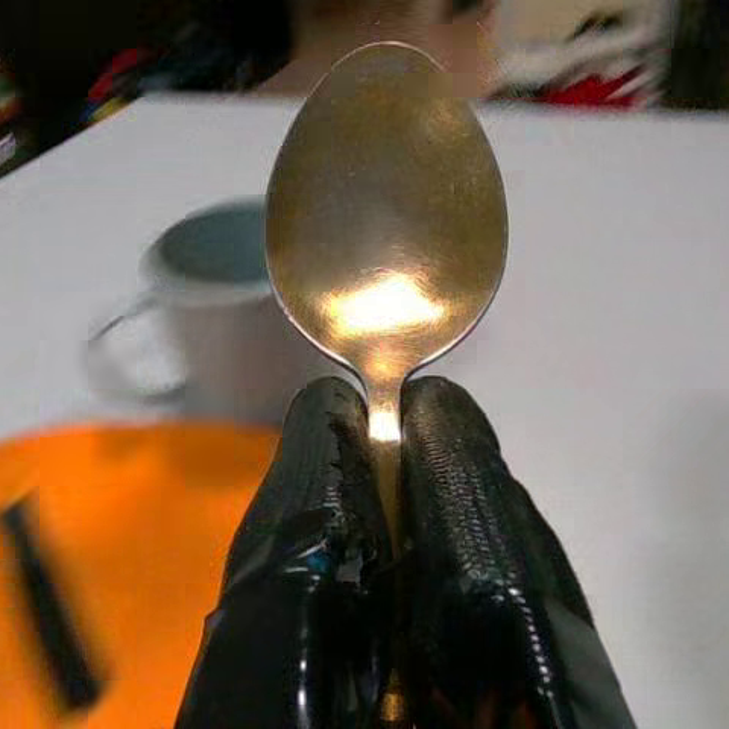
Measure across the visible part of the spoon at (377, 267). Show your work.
True size ≈ 4.5 cm
Edges: (266, 213), (481, 318)
Apparent size = sqrt((481 - 266)^2 + (318 - 213)^2) = 239 px
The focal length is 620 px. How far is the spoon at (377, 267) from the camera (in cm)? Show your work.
Depth = focal length * true size / apparent size = 620 * 4.5 / 239 = 11.7 cm
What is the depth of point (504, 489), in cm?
6.8
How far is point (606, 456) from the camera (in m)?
0.244
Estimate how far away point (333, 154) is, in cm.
11.8
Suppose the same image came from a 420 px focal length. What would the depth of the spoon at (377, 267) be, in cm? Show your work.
Depth = focal length * true size / apparent size = 420 * 4.5 / 239 = 7.9 cm
